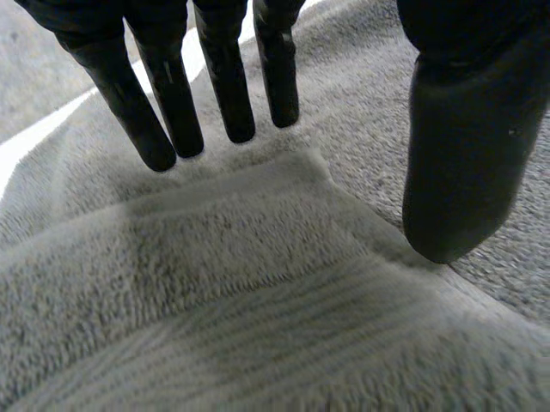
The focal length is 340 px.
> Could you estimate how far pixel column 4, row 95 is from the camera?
Its depth is about 46.4 cm.
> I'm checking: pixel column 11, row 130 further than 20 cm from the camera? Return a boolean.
true
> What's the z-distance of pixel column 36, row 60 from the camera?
46.9 cm, roughly.
